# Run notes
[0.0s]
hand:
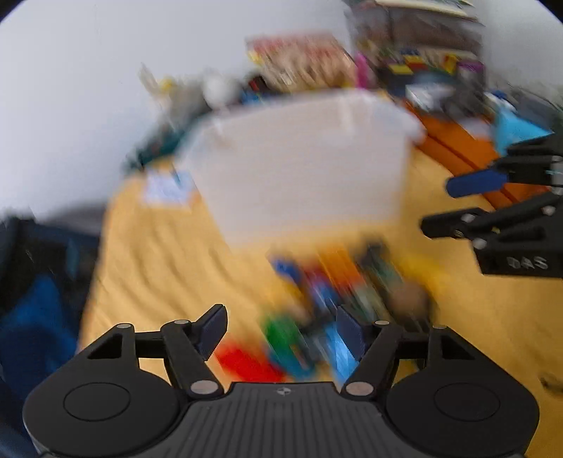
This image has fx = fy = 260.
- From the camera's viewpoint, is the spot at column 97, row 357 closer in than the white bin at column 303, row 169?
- Yes.
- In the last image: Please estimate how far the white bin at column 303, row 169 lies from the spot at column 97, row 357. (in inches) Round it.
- 11 inches
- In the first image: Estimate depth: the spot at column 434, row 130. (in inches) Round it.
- Roughly 16 inches.
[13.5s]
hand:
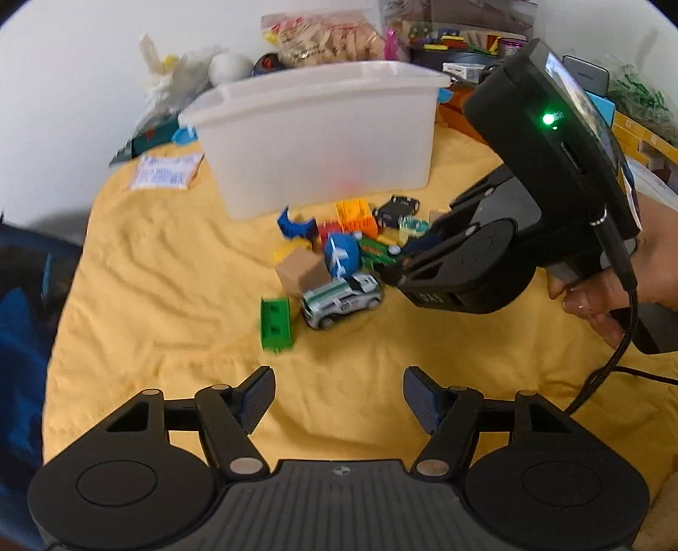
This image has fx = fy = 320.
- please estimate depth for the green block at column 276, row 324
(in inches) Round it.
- It's about 9 inches away.
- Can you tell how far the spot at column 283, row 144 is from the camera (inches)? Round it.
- The spot at column 283, row 144 sits about 12 inches away.
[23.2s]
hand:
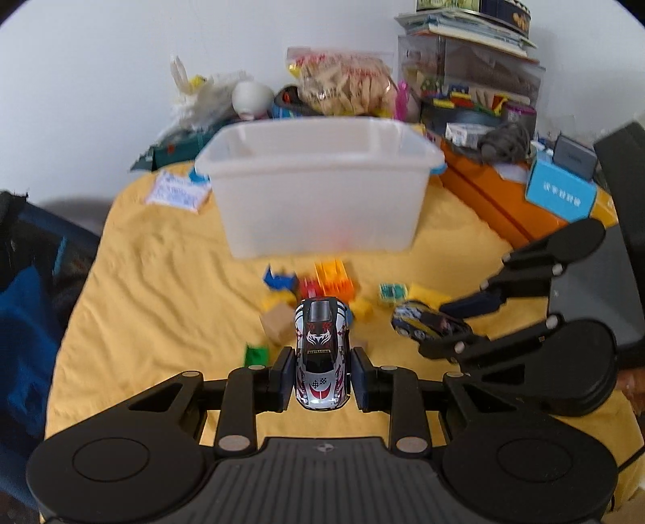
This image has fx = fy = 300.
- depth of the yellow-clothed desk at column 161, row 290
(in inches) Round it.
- About 13 inches.
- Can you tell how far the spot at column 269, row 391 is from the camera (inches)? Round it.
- About 4 inches.
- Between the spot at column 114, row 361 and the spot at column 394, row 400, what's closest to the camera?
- The closer one is the spot at column 394, row 400.
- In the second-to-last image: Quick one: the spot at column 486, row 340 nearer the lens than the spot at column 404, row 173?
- Yes.
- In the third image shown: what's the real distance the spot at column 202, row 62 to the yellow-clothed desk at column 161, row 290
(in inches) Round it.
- Just about 26 inches.
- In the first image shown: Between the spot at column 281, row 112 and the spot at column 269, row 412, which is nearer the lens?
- The spot at column 269, row 412, it seems.
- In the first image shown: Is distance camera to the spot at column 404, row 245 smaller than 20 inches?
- Yes.
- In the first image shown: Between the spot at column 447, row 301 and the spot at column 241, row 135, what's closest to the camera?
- Pretty sure it's the spot at column 447, row 301.
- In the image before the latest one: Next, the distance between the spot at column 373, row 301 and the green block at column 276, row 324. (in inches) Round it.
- 3 inches or so.
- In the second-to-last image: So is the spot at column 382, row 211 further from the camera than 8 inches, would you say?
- Yes.
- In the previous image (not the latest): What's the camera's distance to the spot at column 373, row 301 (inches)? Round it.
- 10 inches or so.
